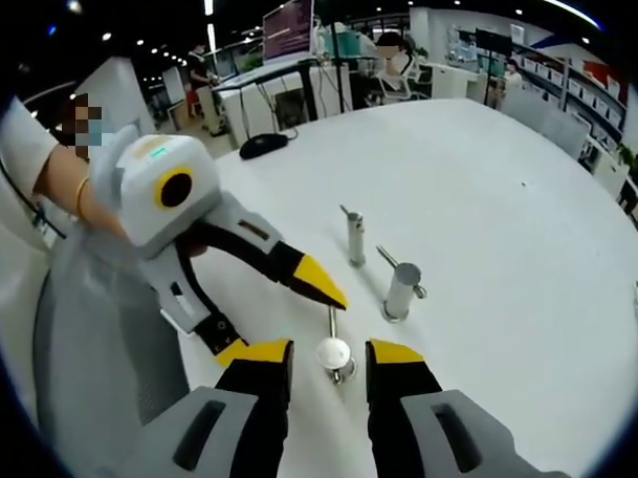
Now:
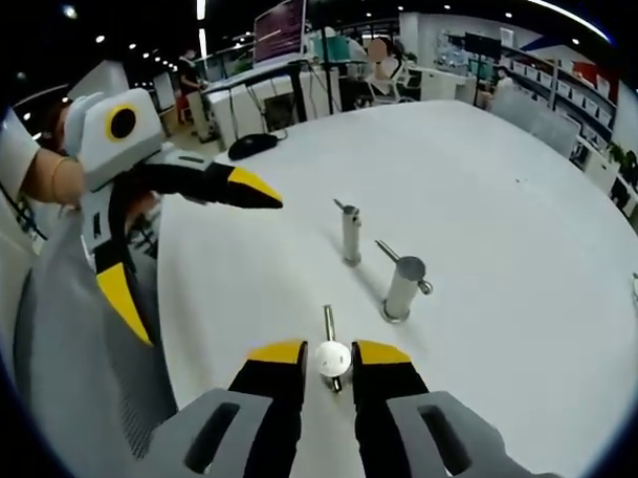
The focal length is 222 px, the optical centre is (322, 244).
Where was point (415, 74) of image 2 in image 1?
[426, 70]
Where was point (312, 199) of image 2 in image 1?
[321, 201]
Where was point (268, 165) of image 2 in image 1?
[279, 165]
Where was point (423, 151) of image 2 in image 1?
[431, 153]
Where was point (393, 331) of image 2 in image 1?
[393, 330]
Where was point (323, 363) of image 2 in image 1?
[325, 357]
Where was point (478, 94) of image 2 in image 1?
[489, 91]
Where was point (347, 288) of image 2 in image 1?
[351, 288]
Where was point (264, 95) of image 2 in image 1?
[274, 91]
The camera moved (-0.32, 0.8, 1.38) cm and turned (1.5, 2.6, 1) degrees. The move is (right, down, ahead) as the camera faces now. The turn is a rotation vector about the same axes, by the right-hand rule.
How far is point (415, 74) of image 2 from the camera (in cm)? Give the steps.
Match in image 1: (426, 70)
Lens distortion: too large to triangulate
Depth by eye: about 243.6 cm
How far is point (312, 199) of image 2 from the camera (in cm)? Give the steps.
Match in image 1: (321, 201)
Lens distortion: small
With the camera's turn undone = (321, 201) rotated by (-1.5, -2.6, -1) degrees = (310, 207)
Disparity in y = 207 - 199 = 8 px, too small to triangulate
Depth by eye: about 28.7 cm
